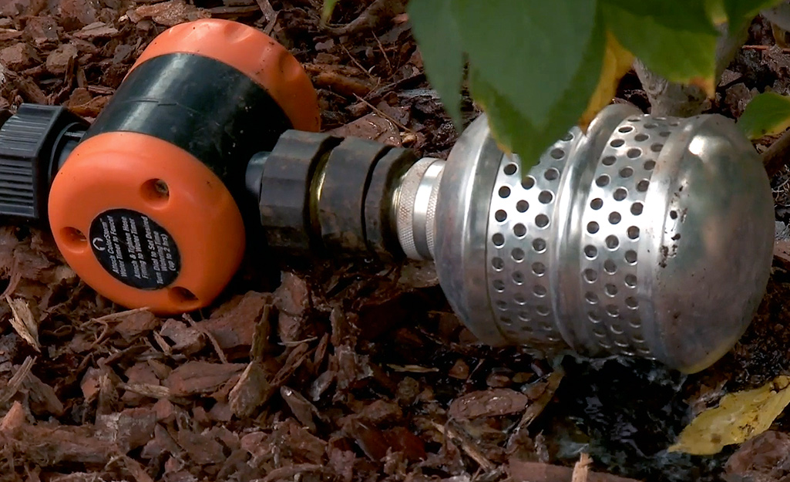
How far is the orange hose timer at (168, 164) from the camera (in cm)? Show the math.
Opposite edges: (270, 37), (100, 292)
Physical span ≈ 9.3 cm
Span in the image = √((270 - 100)² + (292 - 37)²) = 306 px
Focal length ≈ 2850 px
Distance = focal length × physical span / span in the image = 2850 × 9.3 / 306 = 86.6 cm
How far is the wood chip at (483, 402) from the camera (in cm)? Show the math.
Opposite edges: (449, 408), (527, 398)
Physical span ≈ 2.4 cm
Span in the image = √((527 - 449)² + (408 - 398)²) = 79 px
Distance = focal length × physical span / span in the image = 2850 × 2.4 / 79 = 86.6 cm
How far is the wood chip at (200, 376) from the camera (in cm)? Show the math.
Opposite edges: (164, 381), (239, 372)
Physical span ≈ 2.3 cm
Span in the image = √((239 - 164)² + (381 - 372)²) = 76 px
Distance = focal length × physical span / span in the image = 2850 × 2.3 / 76 = 86.2 cm
